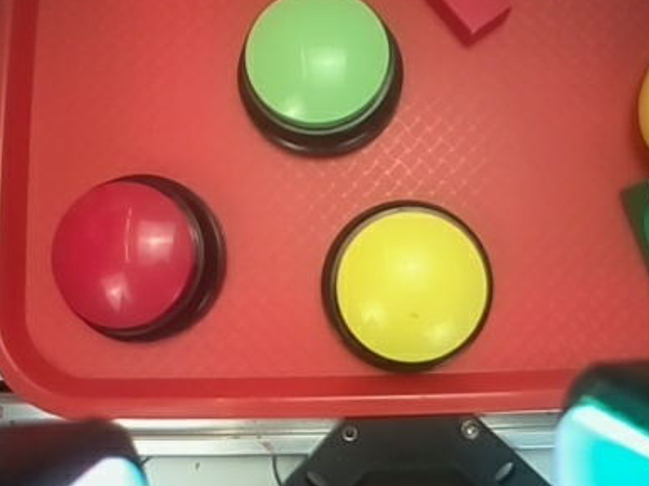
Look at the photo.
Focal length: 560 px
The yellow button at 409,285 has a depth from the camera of 0.25 meters.
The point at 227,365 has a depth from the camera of 0.29 meters.
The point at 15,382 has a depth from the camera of 0.28 meters.
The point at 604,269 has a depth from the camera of 0.28 meters.
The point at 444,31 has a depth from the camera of 0.30 meters.
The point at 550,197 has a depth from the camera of 0.29 meters.
